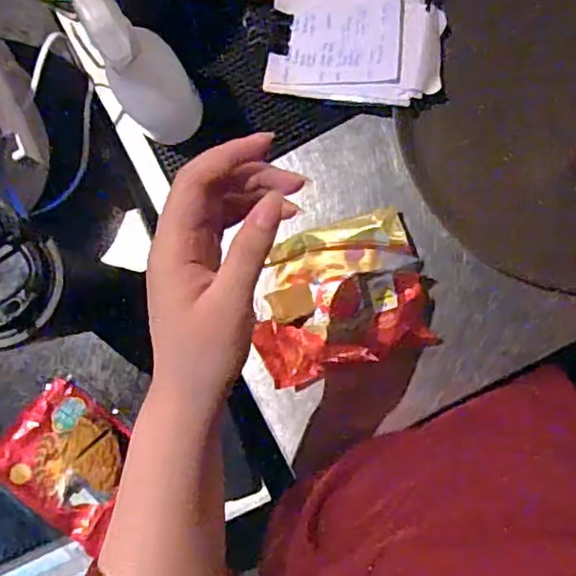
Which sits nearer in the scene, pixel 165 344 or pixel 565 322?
pixel 165 344

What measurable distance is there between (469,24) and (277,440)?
1.417ft

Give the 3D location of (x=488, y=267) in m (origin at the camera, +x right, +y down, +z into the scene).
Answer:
(0.188, -0.019, 0.580)

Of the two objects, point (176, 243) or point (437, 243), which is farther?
point (437, 243)

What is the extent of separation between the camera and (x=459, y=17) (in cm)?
57.1

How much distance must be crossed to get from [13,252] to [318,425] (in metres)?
0.31

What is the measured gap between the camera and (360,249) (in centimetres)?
58.4

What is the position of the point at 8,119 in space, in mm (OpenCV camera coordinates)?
(-228, -137, 497)

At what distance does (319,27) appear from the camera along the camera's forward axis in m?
0.57

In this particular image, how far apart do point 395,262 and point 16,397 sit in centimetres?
38.8

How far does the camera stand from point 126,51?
42.6 cm

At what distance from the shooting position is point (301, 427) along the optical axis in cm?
57.9

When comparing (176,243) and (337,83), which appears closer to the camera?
(176,243)

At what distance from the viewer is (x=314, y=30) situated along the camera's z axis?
570mm

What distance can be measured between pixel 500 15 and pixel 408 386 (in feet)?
1.19

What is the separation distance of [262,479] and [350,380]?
127 mm

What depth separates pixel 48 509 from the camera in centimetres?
59.2

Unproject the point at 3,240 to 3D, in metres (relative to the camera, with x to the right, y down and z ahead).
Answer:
(-0.188, -0.031, 0.406)

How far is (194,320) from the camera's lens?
12.31 inches

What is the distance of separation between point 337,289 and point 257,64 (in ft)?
0.74

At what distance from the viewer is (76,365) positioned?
1.981 feet
